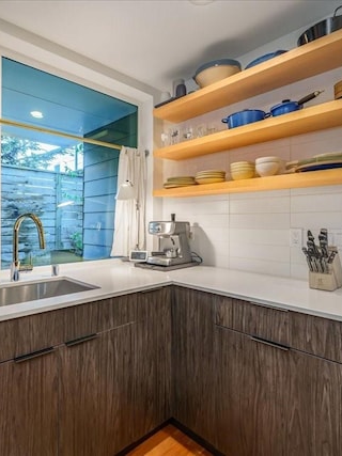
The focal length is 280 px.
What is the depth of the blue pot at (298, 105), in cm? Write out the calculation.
Endpoints: (268, 114), (323, 91)
Real span ~ 33.0 cm
Span in the image = sqrt((323 - 268)**2 + (114 - 91)**2) = 60 px
Depth = focal length * real span / span in the image = 280 * 33.0 / 60 = 154.0 cm
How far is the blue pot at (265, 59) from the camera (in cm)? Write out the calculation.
Endpoints: (244, 68), (287, 50)
Real span ~ 26.9 cm
Span in the image = sqrt((287 - 244)**2 + (68 - 50)**2) = 47 px
Depth = focal length * real span / span in the image = 280 * 26.9 / 47 = 160.3 cm
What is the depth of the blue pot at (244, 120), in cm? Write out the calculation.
Endpoints: (223, 123), (265, 111)
Real span ~ 26.7 cm
Span in the image = sqrt((265 - 223)**2 + (123 - 111)**2) = 44 px
Depth = focal length * real span / span in the image = 280 * 26.7 / 44 = 169.9 cm
